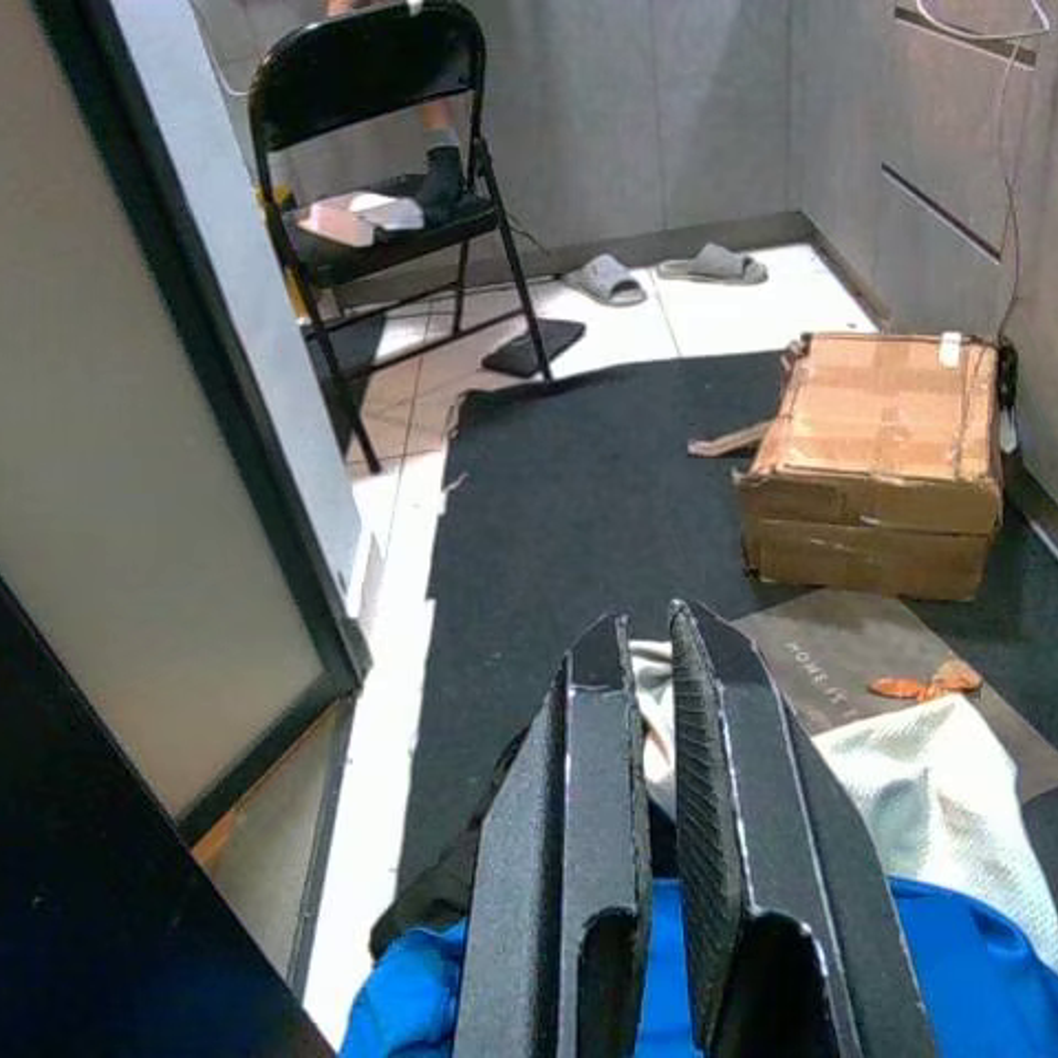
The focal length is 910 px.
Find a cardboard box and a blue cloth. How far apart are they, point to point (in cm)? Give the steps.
Cardboard box: pixel (869, 490), depth ~ 112.3 cm
Blue cloth: pixel (992, 997), depth ~ 30.2 cm
Difference in the image plane ~ 33.1 cm
Depth difference = 112.3 - 30.2 = 82.1 cm
Straight-line distance = sqrt(difference in the image plane**2 + depth difference**2) = sqrt(33.1**2 + 82.1**2) = 88.5 cm
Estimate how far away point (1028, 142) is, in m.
1.15
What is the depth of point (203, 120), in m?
0.96
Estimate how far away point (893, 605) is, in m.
1.22
